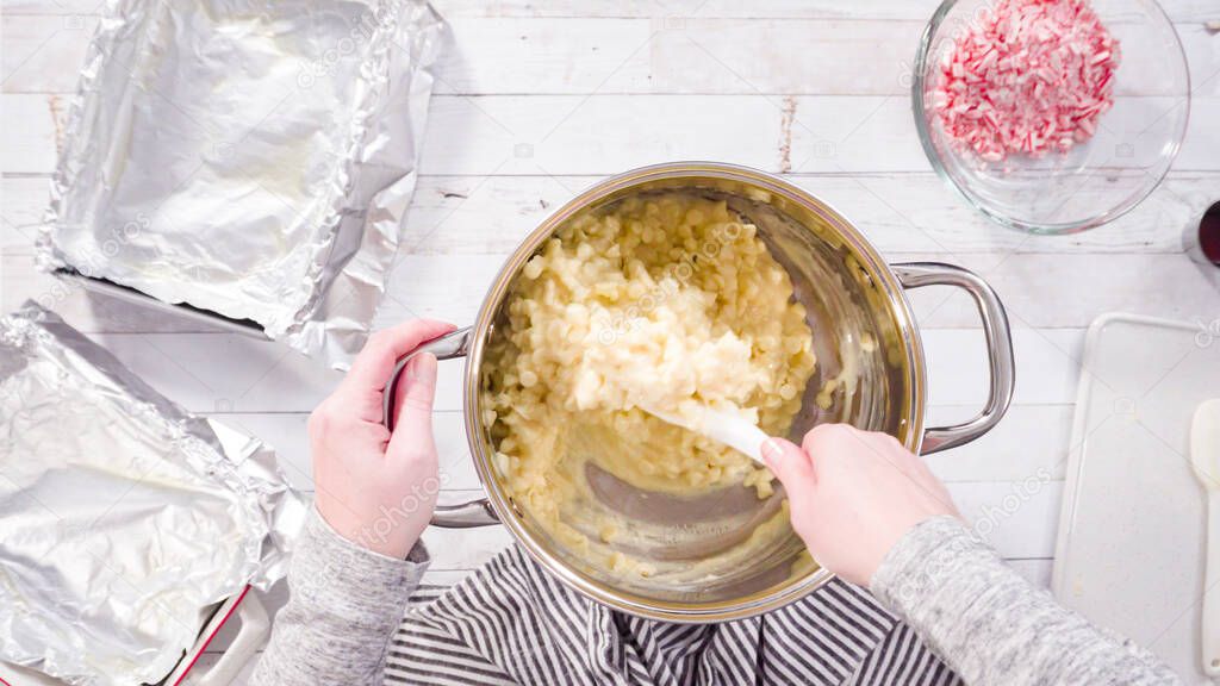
Camera distance of the pot rim? (in centimetres) Digits only.
Answer:
57.8
Report the depth difference of point [410, 263] with respect to the white spoon at pixel [719, 429]. (in centimetres) Digits only.
Answer:
17.4
How much more distant than point [630, 446] is point [97, 496]? (in centimetres) Digits only.
Answer:
11.1
How far is point [285, 1] from where the picture was taken? (in centimetres) Digits only.
Answer:
79.8
Checking: how far is the white spoon at pixel [719, 429] from the pot rim at pixel [499, 297]? (in centimetres) Digits only.
Answer:
14.6
If I drew a straight line from point [97, 496] to point [630, 446], how long would it be? (in centimetres) Digits only.
Answer:
40.0
Could you work out the distance between point [285, 1] and point [410, 263]? (in centimetres) Digits only.
Answer:
20.9
